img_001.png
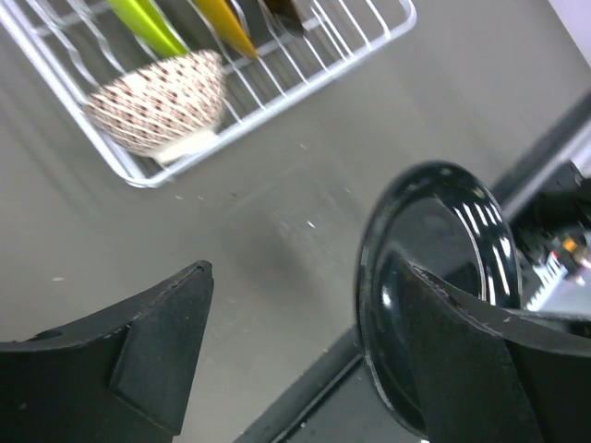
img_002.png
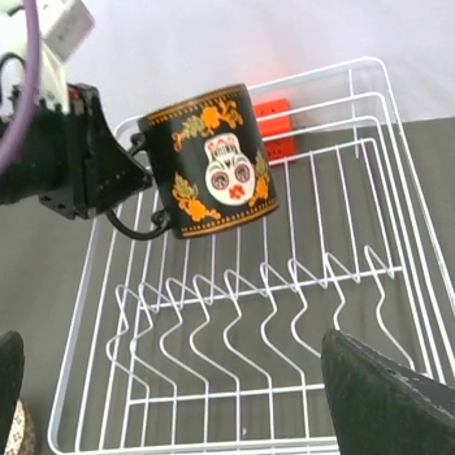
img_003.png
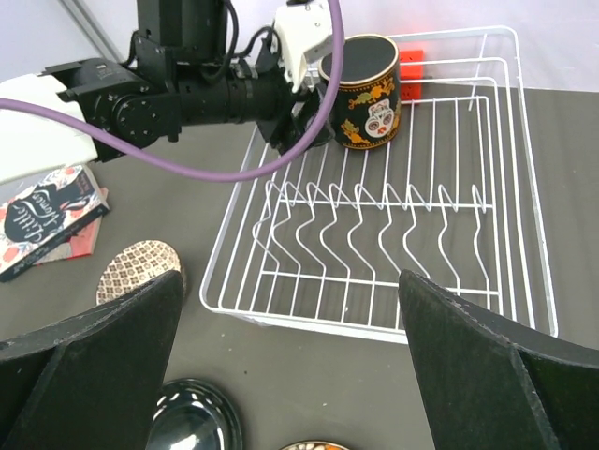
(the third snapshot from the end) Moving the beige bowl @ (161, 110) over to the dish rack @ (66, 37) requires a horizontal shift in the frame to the left.
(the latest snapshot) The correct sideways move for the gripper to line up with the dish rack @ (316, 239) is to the right.
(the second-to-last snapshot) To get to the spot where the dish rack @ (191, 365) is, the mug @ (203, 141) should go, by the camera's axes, 0.8cm left, 20.1cm down and 10.4cm forward.
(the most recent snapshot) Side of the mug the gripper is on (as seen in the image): left
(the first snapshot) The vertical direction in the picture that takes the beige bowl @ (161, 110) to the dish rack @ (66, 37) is up.
